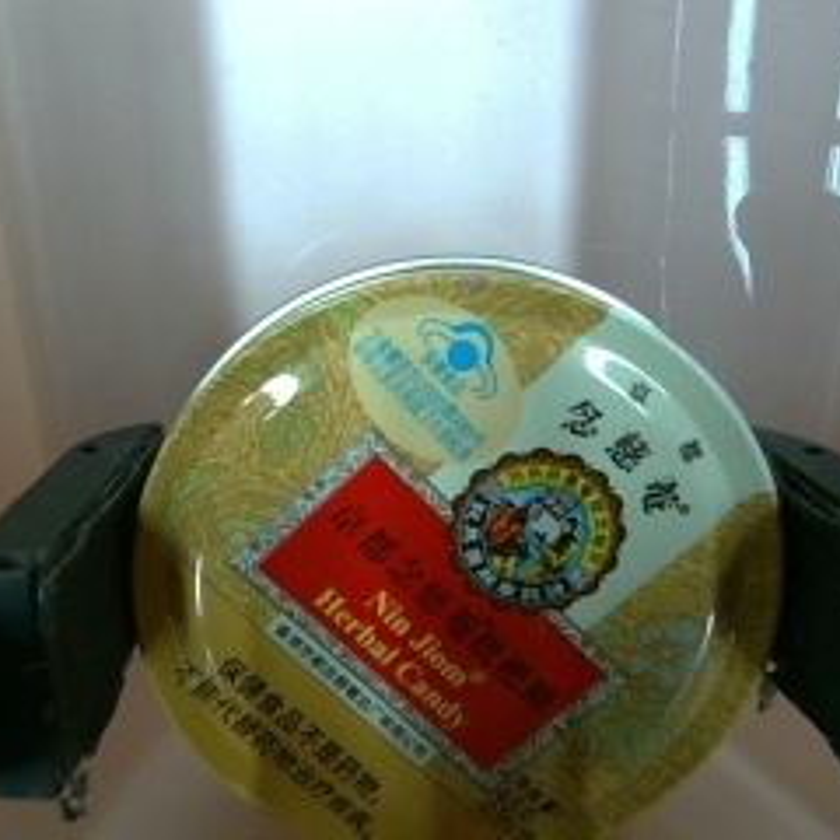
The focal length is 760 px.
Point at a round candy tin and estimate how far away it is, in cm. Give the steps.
Location: (460, 561)
Endpoints: (141, 547), (778, 547)
Size in pixels = 778 - 141 = 637 px
True size ≈ 5.9 cm
Distance from the camera = focal length * true size / size in pixels = 760 * 5.9 / 637 = 7.0 cm
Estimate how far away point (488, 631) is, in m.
0.069
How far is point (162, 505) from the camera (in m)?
0.070
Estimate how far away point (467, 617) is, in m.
0.069
